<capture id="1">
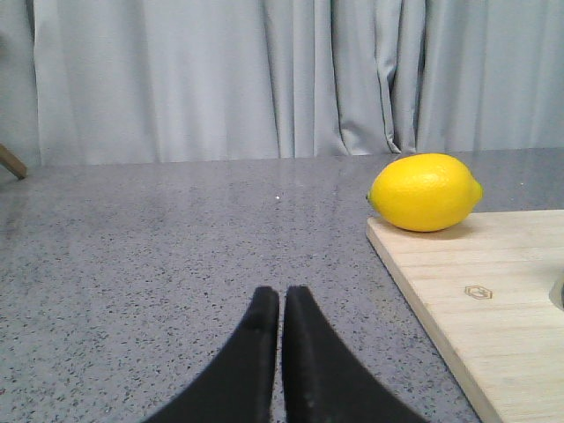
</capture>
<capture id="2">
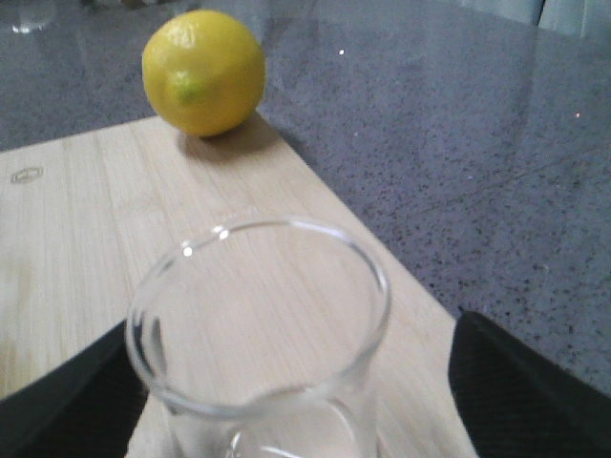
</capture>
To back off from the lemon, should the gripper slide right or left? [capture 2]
right
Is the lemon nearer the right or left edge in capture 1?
right
